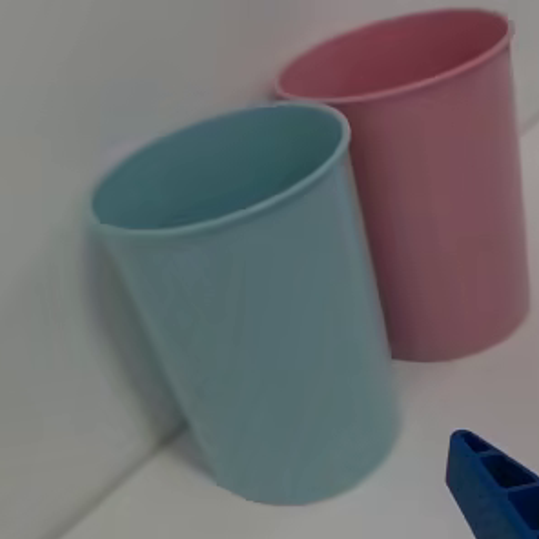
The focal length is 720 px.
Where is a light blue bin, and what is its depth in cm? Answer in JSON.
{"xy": [263, 308], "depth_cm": 39.5}
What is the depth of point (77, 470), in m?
0.518
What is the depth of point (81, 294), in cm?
48.7
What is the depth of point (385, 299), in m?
0.528
